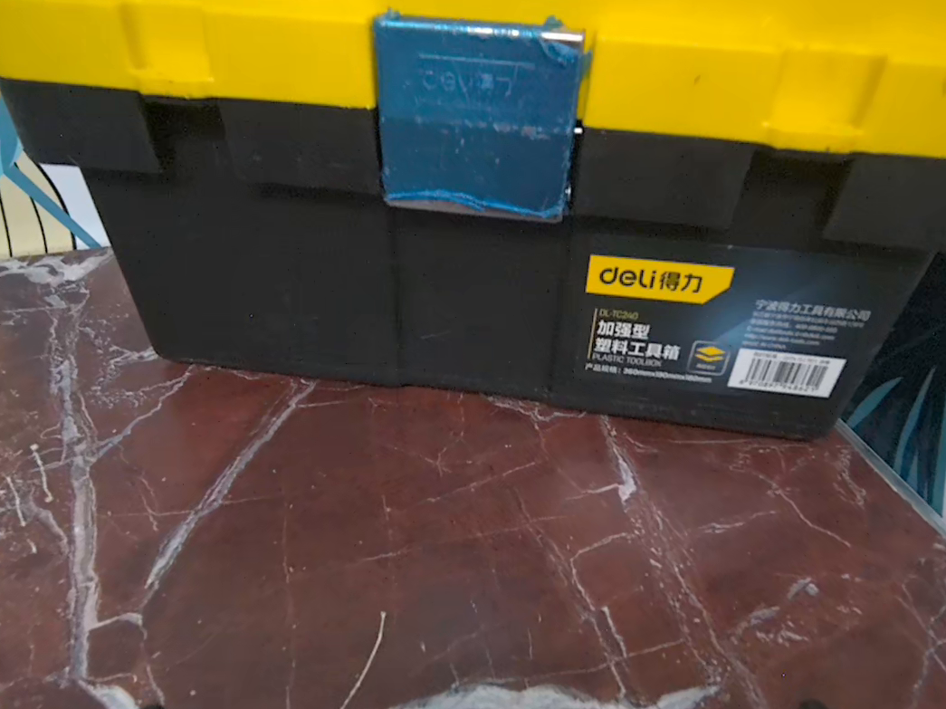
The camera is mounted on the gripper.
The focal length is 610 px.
Is the blue latch's width bigger than 4.7 cm? Answer yes or no.

Yes.

